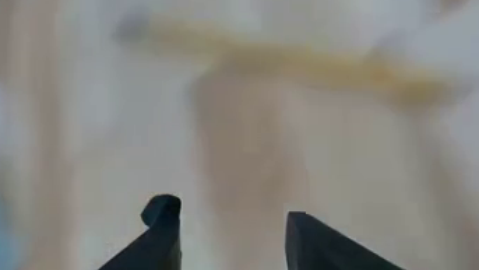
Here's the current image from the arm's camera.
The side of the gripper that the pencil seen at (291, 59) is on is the right.
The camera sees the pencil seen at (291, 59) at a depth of 0.210 metres.
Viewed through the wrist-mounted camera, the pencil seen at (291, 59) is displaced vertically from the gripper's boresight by 0.026 metres up.
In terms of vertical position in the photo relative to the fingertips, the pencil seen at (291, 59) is further up.
